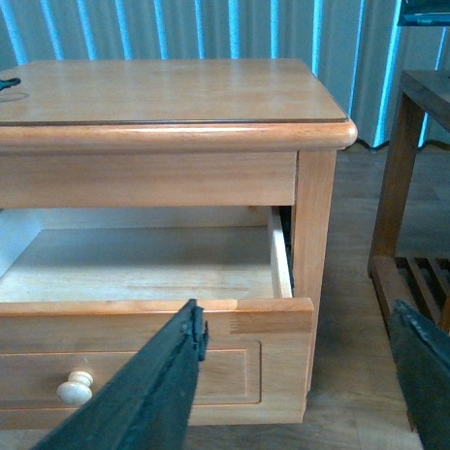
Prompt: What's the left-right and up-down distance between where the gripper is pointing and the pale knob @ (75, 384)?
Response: That's 6 inches to the left and 8 inches down.

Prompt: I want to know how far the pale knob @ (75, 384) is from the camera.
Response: It's roughly 12 inches from the lens.

